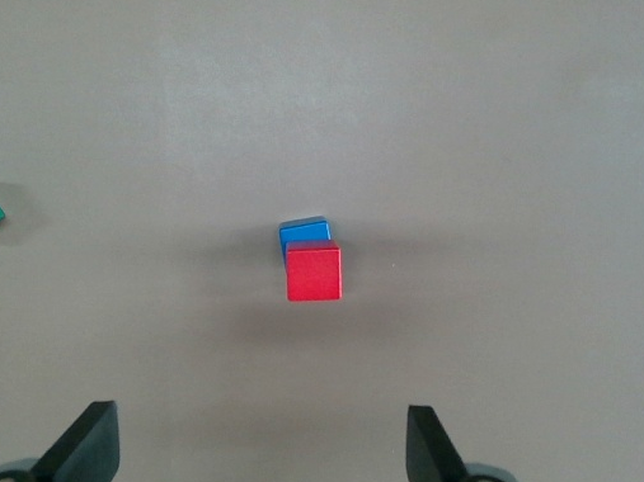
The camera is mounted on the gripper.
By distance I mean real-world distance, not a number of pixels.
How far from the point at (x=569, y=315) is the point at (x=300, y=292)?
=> 33.4 cm
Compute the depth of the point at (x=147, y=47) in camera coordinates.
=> 49.6 cm
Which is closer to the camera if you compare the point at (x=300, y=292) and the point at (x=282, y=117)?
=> The point at (x=300, y=292)
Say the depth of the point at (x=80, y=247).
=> 52.5 cm
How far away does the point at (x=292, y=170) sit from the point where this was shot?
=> 52.8 cm
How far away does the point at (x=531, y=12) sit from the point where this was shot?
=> 51.7 cm
